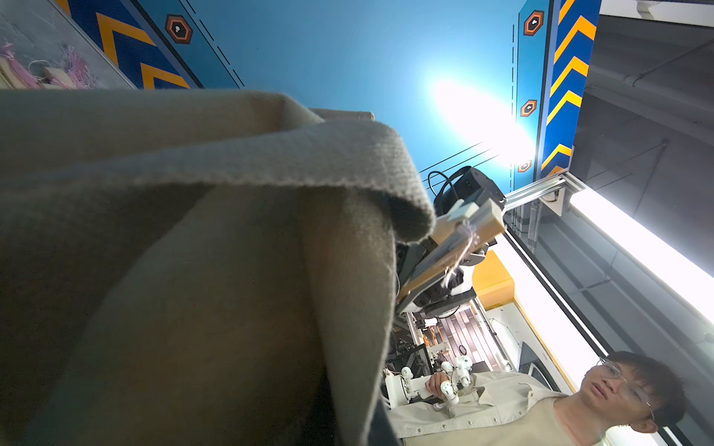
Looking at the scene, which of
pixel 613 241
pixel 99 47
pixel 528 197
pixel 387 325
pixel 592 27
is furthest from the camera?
pixel 528 197

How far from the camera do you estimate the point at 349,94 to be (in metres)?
0.595

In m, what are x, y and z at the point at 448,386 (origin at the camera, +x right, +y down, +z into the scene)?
(0.364, 0.580, 0.918)

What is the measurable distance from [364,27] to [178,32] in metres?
0.368

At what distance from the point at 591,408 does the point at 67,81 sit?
140.3 cm

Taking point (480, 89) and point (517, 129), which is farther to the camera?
point (517, 129)

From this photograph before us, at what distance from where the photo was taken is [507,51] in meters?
0.570

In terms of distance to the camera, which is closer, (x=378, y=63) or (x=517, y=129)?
(x=378, y=63)

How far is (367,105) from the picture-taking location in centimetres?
61.5

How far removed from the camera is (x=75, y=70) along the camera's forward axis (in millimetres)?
382

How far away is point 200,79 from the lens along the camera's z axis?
1.776 feet

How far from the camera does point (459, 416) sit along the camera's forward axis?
865mm

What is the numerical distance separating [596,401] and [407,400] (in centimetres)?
66.1

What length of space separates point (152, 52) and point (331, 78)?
362mm

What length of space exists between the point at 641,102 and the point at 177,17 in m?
2.572

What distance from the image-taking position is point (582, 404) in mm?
761

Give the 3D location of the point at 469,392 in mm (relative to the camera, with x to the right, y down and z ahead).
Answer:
(437, 597, 909)

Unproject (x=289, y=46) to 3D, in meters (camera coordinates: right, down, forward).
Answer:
(-0.126, -0.338, 0.520)

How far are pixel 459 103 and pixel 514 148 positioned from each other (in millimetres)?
252

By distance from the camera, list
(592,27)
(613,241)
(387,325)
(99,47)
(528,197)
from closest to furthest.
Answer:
1. (387,325)
2. (99,47)
3. (592,27)
4. (613,241)
5. (528,197)

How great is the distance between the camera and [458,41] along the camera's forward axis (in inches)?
21.53

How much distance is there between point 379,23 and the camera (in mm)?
511

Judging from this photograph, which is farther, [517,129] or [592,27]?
[517,129]
